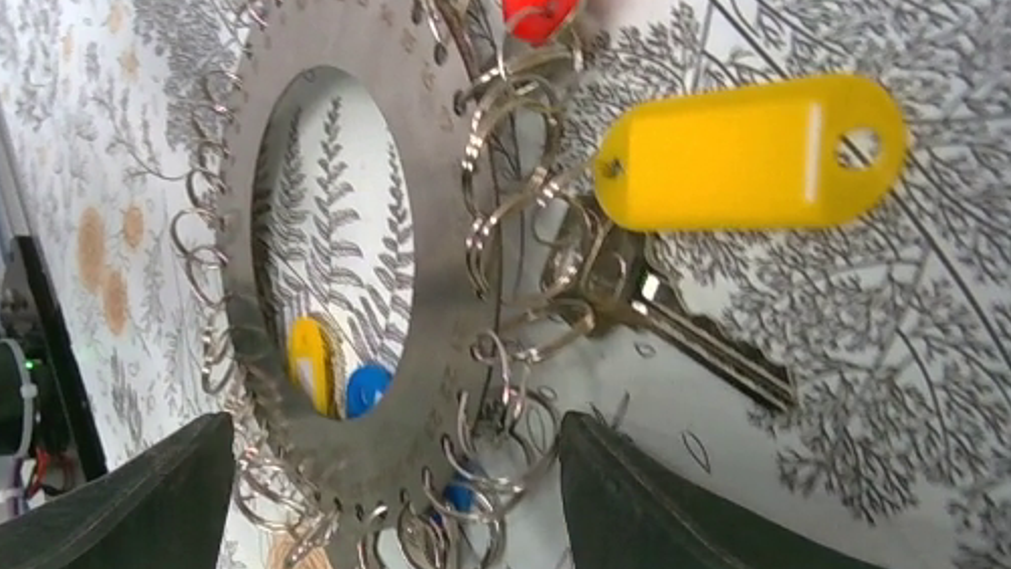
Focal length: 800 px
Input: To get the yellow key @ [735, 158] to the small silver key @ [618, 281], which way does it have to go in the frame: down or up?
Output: down
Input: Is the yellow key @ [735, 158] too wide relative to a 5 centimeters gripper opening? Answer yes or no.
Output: No
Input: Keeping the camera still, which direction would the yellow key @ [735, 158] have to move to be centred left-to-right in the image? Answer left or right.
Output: left
